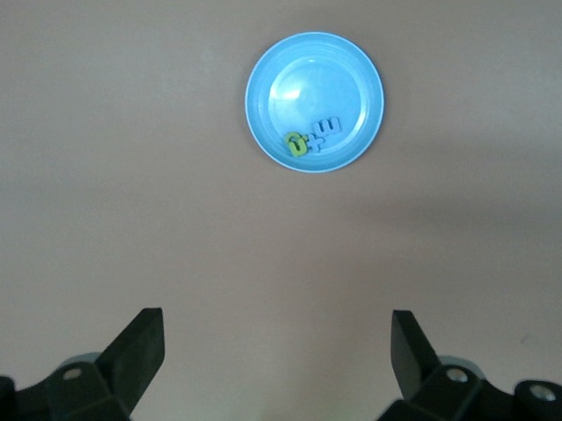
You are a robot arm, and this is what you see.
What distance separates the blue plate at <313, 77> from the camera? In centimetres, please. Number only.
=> 57
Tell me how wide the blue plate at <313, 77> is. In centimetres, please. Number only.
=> 20
